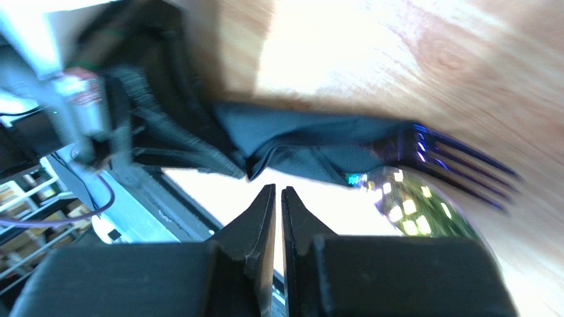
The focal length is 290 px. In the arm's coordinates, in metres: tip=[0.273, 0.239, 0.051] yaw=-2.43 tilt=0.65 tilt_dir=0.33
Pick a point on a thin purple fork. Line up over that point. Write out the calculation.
Thin purple fork: pixel (410, 150)
Where the gripper would land: (308, 159)
Error right in the picture: about 0.052 m
Error up in the picture: about 0.027 m
Picture right, in the arm's axes = (cos(yaw), sin(yaw)) = (cos(-2.43), sin(-2.43)) = (-0.757, -0.653)
Picture up, in the arm's axes = (-sin(yaw), cos(yaw)) = (0.653, -0.757)
Move = error right * picture right + error up * picture up = 0.052 * (-0.757, -0.653) + 0.027 * (0.653, -0.757) = (-0.022, -0.054) m
Goal = tip + move = (0.273, 0.239) + (-0.022, -0.054) = (0.251, 0.185) m
Distance to move = sqrt((-0.022)^2 + (-0.054)^2) = 0.058 m
Already lined up (within 0.02 m)? 0.058 >= 0.02, so no
